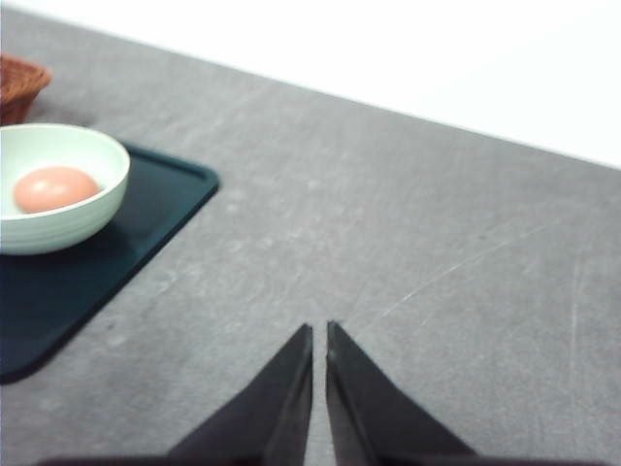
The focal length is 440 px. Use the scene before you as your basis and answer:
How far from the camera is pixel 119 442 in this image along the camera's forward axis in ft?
0.78

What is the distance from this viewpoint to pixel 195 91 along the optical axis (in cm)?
63.3

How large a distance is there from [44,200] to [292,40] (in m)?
0.48

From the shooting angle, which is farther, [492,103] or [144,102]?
[492,103]

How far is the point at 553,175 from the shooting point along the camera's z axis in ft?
2.00

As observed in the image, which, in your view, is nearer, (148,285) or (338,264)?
(148,285)

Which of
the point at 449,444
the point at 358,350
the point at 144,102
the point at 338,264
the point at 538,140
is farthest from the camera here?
the point at 538,140

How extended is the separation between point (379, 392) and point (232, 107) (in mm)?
579

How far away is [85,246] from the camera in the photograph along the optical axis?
347 mm

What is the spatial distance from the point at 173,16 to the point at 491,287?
0.65m

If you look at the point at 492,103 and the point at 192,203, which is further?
the point at 492,103

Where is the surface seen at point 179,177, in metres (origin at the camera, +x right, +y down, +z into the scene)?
(-0.141, -0.055, 0.446)

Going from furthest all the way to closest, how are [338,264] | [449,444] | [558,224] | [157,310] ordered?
1. [558,224]
2. [338,264]
3. [157,310]
4. [449,444]

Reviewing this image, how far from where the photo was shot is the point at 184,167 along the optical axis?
45.2cm

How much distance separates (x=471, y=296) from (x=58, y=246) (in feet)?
1.06

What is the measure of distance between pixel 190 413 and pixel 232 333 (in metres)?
0.06

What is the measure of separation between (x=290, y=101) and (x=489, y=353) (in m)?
0.47

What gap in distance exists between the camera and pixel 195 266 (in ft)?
1.16

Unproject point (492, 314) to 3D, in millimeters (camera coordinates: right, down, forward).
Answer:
(145, 69, 368)

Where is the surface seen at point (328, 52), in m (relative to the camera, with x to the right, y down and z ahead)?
(0.015, -0.278, 0.685)

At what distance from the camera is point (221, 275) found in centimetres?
35.1

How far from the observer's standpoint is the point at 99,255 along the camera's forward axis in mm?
341

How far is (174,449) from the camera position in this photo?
6.9 centimetres
